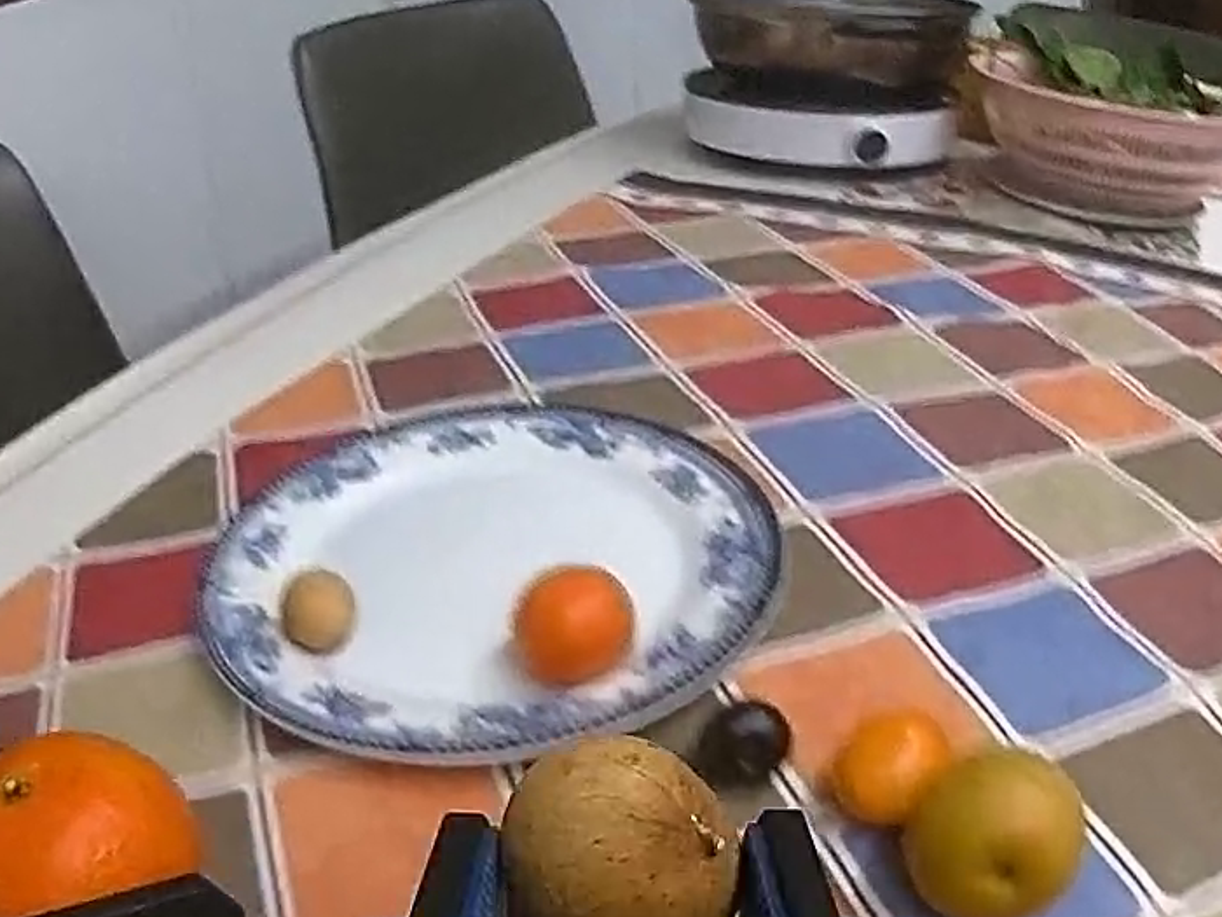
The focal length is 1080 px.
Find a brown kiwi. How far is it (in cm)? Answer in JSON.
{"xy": [620, 870], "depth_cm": 11.0}
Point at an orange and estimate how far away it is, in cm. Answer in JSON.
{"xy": [67, 832], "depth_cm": 12.9}
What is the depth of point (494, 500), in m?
0.444
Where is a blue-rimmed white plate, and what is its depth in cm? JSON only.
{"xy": [730, 526], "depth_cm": 40.9}
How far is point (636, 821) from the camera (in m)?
0.112
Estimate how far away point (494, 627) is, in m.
0.377
